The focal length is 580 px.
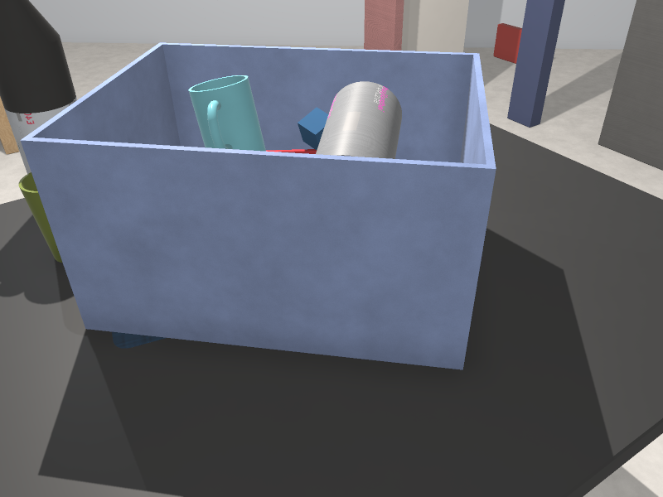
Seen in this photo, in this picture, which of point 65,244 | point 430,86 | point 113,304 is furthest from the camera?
point 430,86

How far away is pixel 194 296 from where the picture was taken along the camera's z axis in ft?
1.88

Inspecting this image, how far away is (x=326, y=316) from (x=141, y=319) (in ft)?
0.65

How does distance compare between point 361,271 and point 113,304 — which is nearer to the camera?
point 361,271

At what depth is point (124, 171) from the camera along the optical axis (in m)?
0.50

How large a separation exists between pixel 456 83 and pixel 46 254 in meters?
0.56

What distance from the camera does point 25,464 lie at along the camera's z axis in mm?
491

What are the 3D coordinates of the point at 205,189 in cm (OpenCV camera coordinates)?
(-10.9, -5.1, 49.9)

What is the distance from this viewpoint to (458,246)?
49.0 cm

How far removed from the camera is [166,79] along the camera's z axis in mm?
758

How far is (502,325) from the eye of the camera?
24.50 inches

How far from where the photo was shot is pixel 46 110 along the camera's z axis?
730mm

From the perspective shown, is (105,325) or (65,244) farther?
(105,325)

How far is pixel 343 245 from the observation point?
0.51 metres

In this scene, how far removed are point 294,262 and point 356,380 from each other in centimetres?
13.3

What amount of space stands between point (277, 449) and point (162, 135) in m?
0.45

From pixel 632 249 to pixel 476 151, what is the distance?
32.1cm

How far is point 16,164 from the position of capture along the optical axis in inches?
101.58

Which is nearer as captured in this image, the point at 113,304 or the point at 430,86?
the point at 113,304

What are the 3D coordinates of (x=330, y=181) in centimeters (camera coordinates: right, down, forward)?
(-0.1, -5.5, 47.5)

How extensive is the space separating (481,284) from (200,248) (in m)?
0.33

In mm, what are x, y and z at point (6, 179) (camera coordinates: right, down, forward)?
(-1380, -294, 2465)

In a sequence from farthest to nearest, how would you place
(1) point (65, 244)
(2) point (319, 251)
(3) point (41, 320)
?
(3) point (41, 320), (1) point (65, 244), (2) point (319, 251)
